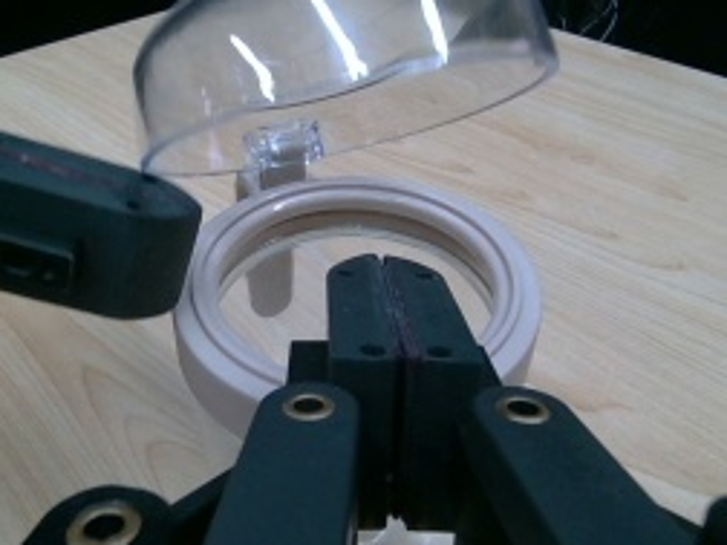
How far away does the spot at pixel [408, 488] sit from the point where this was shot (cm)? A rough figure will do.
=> 8 cm
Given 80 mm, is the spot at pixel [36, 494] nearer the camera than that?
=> no
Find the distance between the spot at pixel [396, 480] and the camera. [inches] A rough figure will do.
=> 3 in
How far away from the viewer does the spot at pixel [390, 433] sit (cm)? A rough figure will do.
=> 8 cm
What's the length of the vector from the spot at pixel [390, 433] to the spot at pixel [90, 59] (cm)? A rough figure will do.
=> 46 cm
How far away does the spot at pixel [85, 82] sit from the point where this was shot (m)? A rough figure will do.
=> 0.43 m
